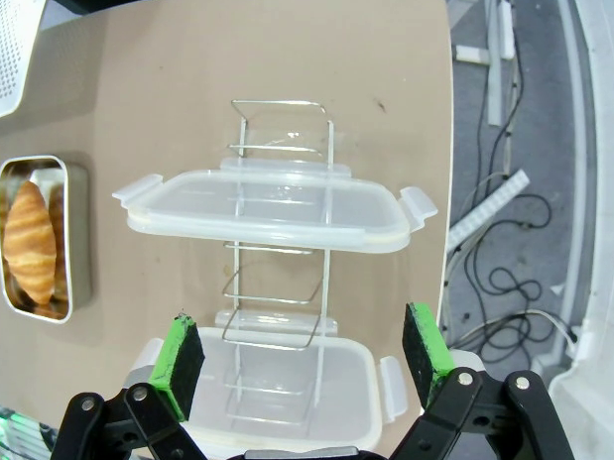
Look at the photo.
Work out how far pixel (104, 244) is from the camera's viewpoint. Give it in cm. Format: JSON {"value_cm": 37.2}
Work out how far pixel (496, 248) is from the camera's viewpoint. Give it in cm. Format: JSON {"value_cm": 136.2}
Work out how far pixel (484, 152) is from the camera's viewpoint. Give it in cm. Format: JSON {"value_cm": 132.5}
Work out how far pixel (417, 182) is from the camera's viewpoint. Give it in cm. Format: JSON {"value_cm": 35.4}
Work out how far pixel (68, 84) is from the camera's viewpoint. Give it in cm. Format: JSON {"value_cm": 36.2}
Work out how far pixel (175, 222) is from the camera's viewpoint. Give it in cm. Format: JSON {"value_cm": 22.3}
